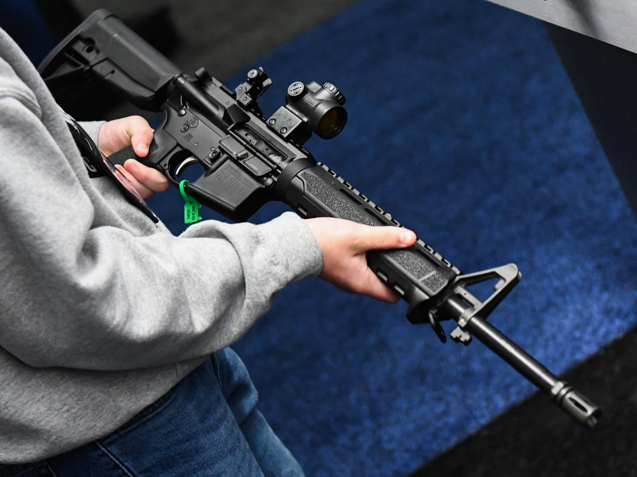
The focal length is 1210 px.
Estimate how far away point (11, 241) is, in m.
1.096
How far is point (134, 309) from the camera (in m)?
1.153
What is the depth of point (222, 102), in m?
1.585
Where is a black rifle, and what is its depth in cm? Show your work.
Position in the image: (283, 173)
Endpoints: (77, 28), (597, 406)
Apparent size = √((597 − 77)² + (406 − 28)²) = 643 px
Actual size ≈ 80.0 cm
Distance from the camera = focal length × actual size ÷ apparent size = 1210 × 80.0 ÷ 643 = 150.5 cm
